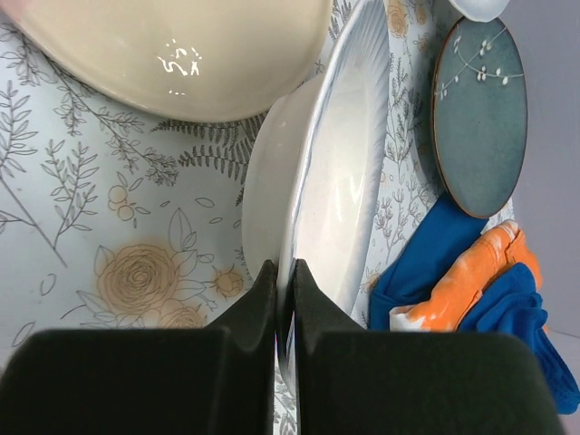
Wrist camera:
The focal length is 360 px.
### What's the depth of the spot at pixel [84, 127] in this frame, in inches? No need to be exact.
It's roughly 7 in from the lens.

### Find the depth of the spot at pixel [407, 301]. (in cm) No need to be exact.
It's about 30 cm away.

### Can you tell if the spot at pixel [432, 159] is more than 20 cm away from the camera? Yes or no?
Yes

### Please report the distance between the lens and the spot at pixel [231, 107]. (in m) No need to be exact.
That's 0.21 m.

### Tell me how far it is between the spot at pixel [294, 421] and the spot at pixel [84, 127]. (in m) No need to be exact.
I get 0.25 m.

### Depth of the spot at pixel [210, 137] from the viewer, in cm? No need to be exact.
That's 22 cm.

